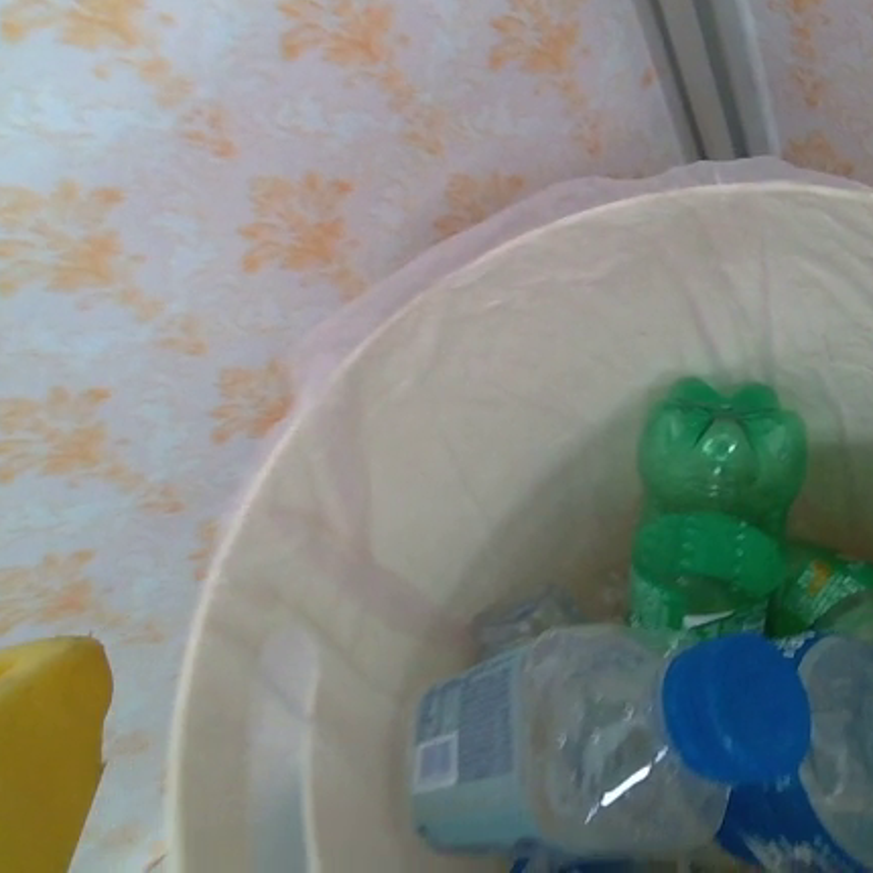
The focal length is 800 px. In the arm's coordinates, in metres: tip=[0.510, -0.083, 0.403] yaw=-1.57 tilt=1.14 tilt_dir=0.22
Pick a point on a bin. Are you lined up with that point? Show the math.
Bin: at (461, 427)
Where the gripper would land if it went straight down: (771, 838)
Offset right in the picture ≈ -0.084 m
Offset up in the picture ≈ 0.140 m
Picture right, in the arm's axes = (cos(yaw), sin(yaw)) = (cos(-1.57), sin(-1.57)) = (0.001, -1.000)
Picture up, in the arm's axes = (-sin(yaw), cos(yaw)) = (1.000, 0.001)
Move = offset right · picture right + offset up · picture up = -0.084 · (0.001, -1.000) + 0.140 · (1.000, 0.001) = (0.140, 0.084) m
Target = tip + move = (0.510, -0.083) + (0.140, 0.084) = (0.650, 0.001) m
Distance to move = √(0.140² + 0.084²) = 0.163 m
Lined up (within 0.02 m)? 0.163 ≥ 0.02, so no
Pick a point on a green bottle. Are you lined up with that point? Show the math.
Green bottle: at (721, 496)
Where the gripper would land if it went straight down: (771, 838)
Offset right in the picture ≈ 0.001 m
Offset up in the picture ≈ 0.112 m
Picture right, in the arm's axes = (cos(yaw), sin(yaw)) = (cos(-1.57), sin(-1.57)) = (0.001, -1.000)
Picture up, in the arm's axes = (-sin(yaw), cos(yaw)) = (1.000, 0.001)
Move = offset right · picture right + offset up · picture up = 0.001 · (0.001, -1.000) + 0.112 · (1.000, 0.001) = (0.112, -0.001) m
Target = tip + move = (0.510, -0.083) + (0.112, -0.001) = (0.622, -0.084) m
Distance to move = √(0.112² + (-0.001)²) = 0.112 m
Lined up (within 0.02 m)? 0.112 ≥ 0.02, so no
